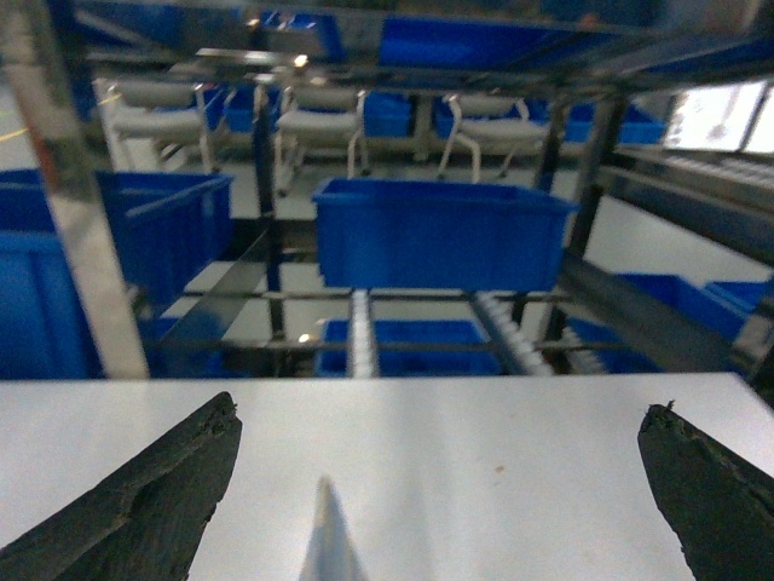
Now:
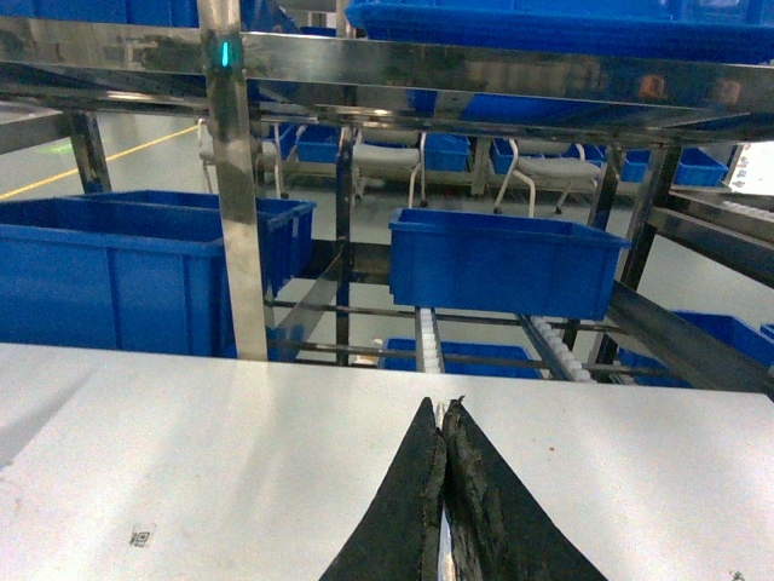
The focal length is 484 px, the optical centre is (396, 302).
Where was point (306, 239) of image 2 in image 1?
[224, 218]
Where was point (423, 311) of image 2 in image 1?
[357, 294]
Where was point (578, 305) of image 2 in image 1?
[525, 277]
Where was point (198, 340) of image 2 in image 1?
[67, 356]
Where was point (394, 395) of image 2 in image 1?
[306, 415]
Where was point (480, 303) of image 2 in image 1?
[420, 281]
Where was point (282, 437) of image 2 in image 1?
hidden
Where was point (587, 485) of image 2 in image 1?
[542, 515]
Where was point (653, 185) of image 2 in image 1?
[599, 142]
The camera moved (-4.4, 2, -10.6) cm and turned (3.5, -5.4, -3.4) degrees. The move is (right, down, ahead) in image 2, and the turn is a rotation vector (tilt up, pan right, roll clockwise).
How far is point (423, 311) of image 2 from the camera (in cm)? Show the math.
Match in image 1: (357, 294)
Lens distortion: small
With the camera's turn undone = (357, 294) rotated by (-3.5, 5.4, 3.4) degrees = (402, 323)
Shift in x = 402 - 423 = -21 px
Pixels from centre = 402 - 396 = 6 px
Depth = (focal length * move right - pixels from centre * move ahead) / shift = (484 * (-4.4) - 6 * (-10.6)) / (-21) = (-2129.6 - (-63.6)) / (-21) = -2066 / (-21) = 98.4 cm
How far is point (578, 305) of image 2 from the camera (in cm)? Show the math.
Match in image 1: (525, 277)
Lens distortion: small
With the camera's turn undone = (525, 277) rotated by (-3.5, 5.4, 3.4) degrees = (576, 316)
Shift in y = 316 - 305 = 11 px
Pixels from centre = 316 - 302 = 14 px
Depth = (focal length * move down - pixels from centre * move ahead) / shift = (484 * 2 - 14 * (-10.6)) / 11 = (968 - (-148.4)) / 11 = 1116.4 / 11 = 101.5 cm
